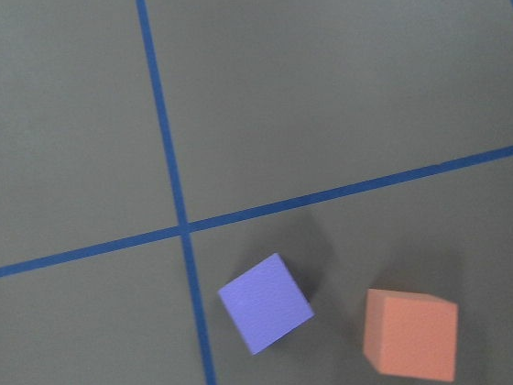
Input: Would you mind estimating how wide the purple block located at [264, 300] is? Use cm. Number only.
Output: 6.0
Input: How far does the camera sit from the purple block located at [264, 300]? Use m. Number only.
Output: 0.361
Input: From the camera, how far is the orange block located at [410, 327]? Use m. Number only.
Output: 0.347
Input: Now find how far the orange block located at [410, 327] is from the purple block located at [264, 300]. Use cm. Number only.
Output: 12.1
